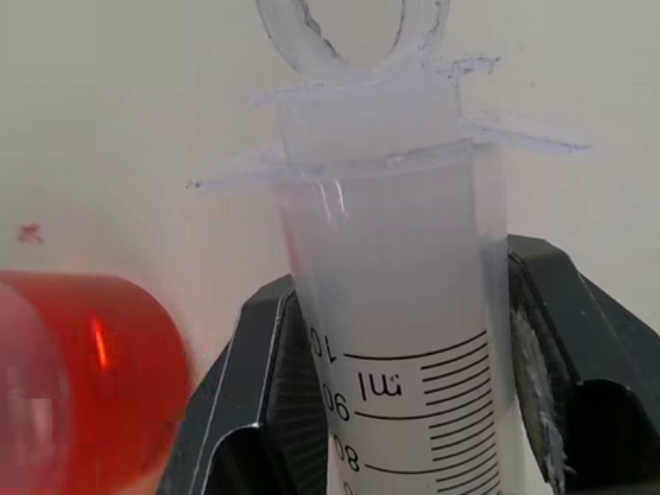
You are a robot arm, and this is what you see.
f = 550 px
Query: Compute the depth of the point at 253,370 in camera coordinates. A rough figure will do.
Result: 70 mm
Query: What's the distance to the point at 650,350 from the camera position? A rough figure will do.
Result: 61 mm
Query: Tell me if the point at 334,75 is nearer to the camera than 38 mm.
Result: no
